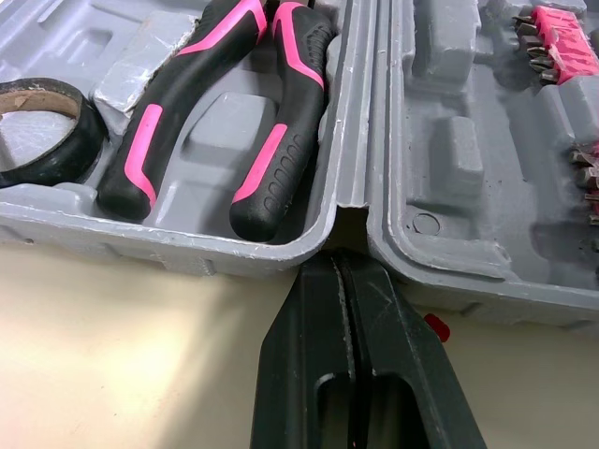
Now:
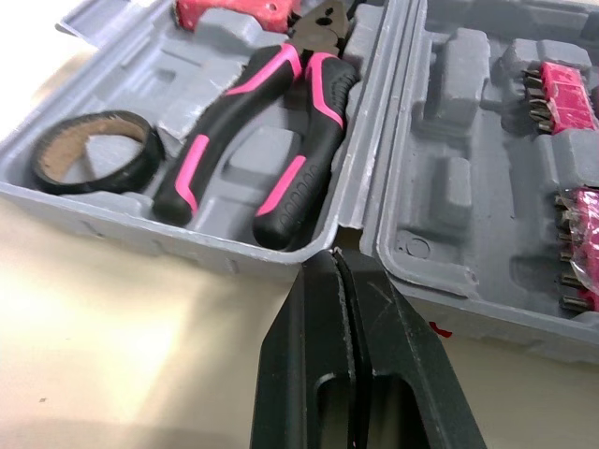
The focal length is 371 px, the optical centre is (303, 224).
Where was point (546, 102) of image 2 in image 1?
[545, 49]
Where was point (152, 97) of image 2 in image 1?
[83, 62]
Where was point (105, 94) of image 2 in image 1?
[20, 60]
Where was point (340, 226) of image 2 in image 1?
[339, 207]
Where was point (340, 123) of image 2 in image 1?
[321, 84]
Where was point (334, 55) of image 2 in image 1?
[305, 5]
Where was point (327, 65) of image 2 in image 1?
[298, 16]
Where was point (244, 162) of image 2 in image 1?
[209, 136]
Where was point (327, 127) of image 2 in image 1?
[307, 89]
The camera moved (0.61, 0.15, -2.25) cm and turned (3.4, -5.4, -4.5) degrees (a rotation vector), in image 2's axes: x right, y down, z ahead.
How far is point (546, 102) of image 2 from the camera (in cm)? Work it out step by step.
Match in image 1: (545, 49)
Lens distortion: small
Corrected for the turn = (545, 49) rotated by (-3.4, 5.4, 4.5) degrees = (604, 86)
Disparity in x = 604 - 546 = 58 px
Pixels from centre = 604 - 303 = 301 px
Depth = (focal length * move right - pixels from centre * move ahead) / disparity = (371 * 0.61 - 301 * (-2.25)) / 58 = (226.31 - (-677.25)) / 58 = 903.56 / 58 = 15.6 cm
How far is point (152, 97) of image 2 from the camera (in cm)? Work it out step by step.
Match in image 1: (83, 62)
Lens distortion: small
Corrected for the turn = (83, 62) rotated by (-3.4, 5.4, 4.5) degrees = (144, 80)
Disparity in y = 80 - 97 = -17 px
Pixels from centre = 80 - 224 = -144 px
Depth = (focal length * move down - pixels from centre * move ahead) / disparity = (371 * 0.15 - (-144) * (-2.25)) / (-17) = (55.65 - 324) / (-17) = -268.35 / (-17) = 15.8 cm
